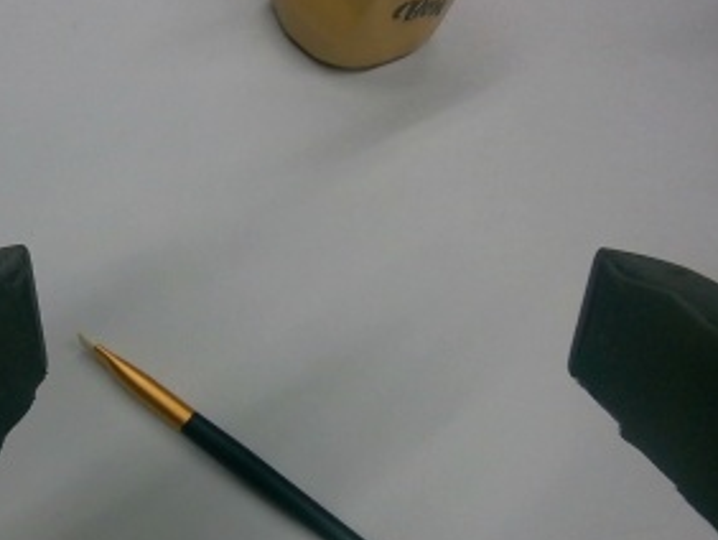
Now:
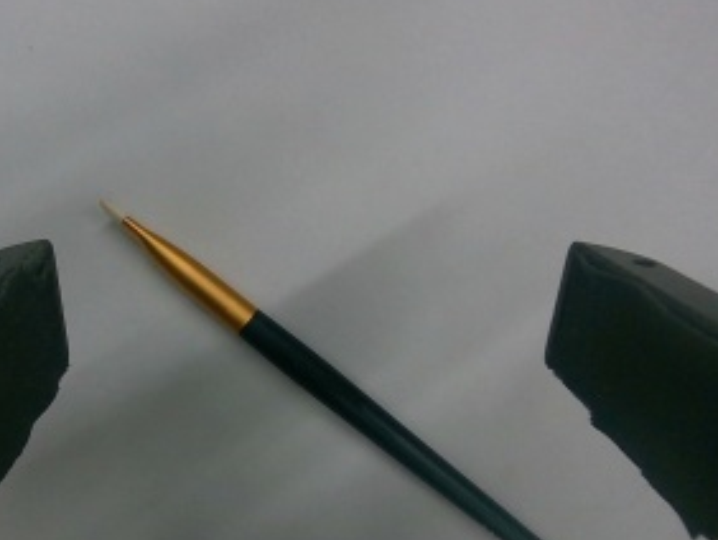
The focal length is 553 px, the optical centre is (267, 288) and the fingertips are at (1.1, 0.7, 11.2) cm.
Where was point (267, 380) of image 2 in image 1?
[207, 471]
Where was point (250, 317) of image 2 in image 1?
[189, 416]
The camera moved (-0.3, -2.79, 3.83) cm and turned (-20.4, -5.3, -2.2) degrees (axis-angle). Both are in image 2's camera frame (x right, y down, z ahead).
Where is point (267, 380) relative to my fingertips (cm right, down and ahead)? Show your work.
Match in image 1: (207, 471)
Lens distortion: small
Corrected for the turn = (207, 471) rotated by (20.4, 5.3, 2.2) degrees = (258, 266)
Shift in y = 266 - 380 = -114 px
Pixels from centre = 266 - 288 = -22 px
Depth = (focal length * move down - pixels from centre * move ahead) / shift = (553 * (-2.79) - (-22) * 3.83) / (-114) = (-1542.87 - (-84.26)) / (-114) = -1458.61 / (-114) = 12.8 cm
Right of the camera = (x - centre x) * depth / focal length = (267 - 267) * 12.8 / 553 = 0.0 cm
Down from the camera = (y - centre y) * depth / focal length = (380 - 288) * 12.8 / 553 = 2.1 cm
Offset = (right, down, depth) - fingertips = (0.0, 2.1, 12.8) - (1.1, 0.7, 11.2) = (-1.1, 1.4, 1.6) cm
Between the fingers? no
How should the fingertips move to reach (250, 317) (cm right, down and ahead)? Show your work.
Match in image 1: (189, 416)
Lens distortion: small
Corrected for the turn = (189, 416) rotated by (20.4, 5.3, 2.2) degrees = (241, 214)
Shift in y = 214 - 317 = -103 px
Pixels from centre = 214 - 288 = -74 px
Depth = (focal length * move down - pixels from centre * move ahead) / shift = (553 * (-2.79) - (-74) * 3.83) / (-103) = (-1542.87 - (-283.42)) / (-103) = -1259.45 / (-103) = 12.2 cm
Right of the camera = (x - centre x) * depth / focal length = (250 - 267) * 12.2 / 553 = -0.4 cm
Down from the camera = (y - centre y) * depth / focal length = (317 - 288) * 12.2 / 553 = 0.6 cm
Offset = (right, down, depth) - fingertips = (-0.4, 0.6, 12.2) - (1.1, 0.7, 11.2) = (-1.5, -0.1, 1.0) cm
Between the fingers? maybe
